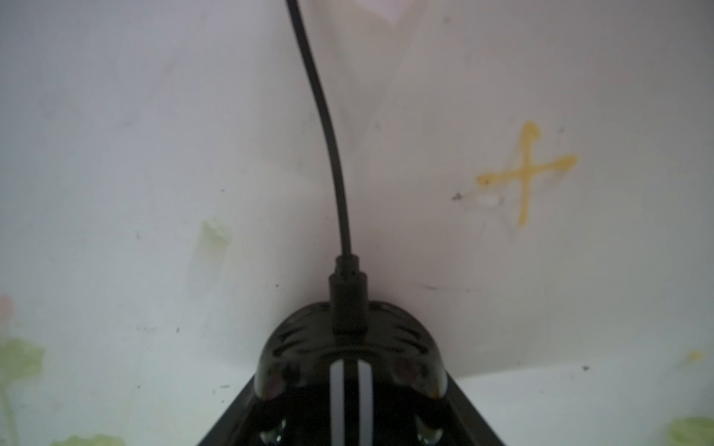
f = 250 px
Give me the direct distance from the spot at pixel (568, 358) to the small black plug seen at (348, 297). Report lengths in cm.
9.1 centimetres

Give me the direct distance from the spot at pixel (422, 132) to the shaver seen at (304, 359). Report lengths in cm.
6.8 centimetres

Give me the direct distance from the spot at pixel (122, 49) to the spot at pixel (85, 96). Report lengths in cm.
1.7 centimetres

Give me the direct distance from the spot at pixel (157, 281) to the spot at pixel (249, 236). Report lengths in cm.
3.9 centimetres

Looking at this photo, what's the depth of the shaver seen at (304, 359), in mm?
69 millimetres

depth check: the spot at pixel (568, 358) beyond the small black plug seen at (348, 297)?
Yes

